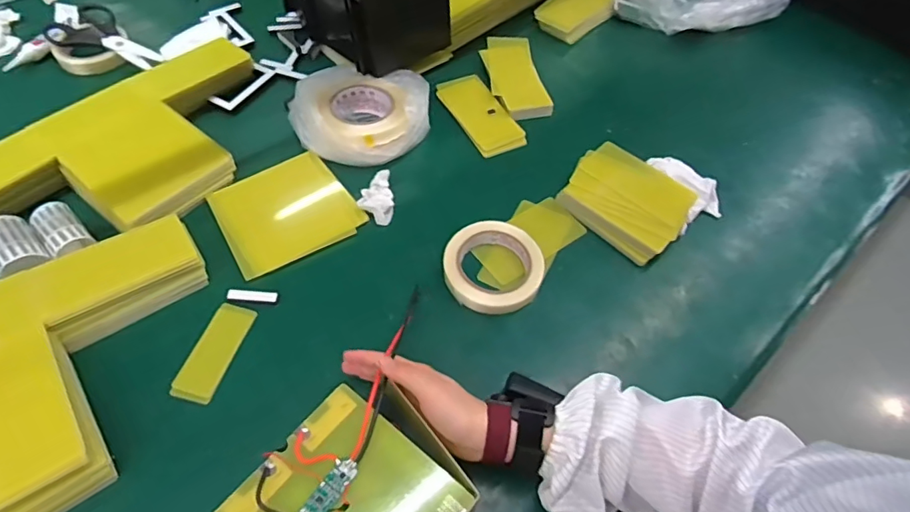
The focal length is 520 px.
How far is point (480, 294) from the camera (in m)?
0.57
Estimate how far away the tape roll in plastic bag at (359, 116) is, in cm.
69.4
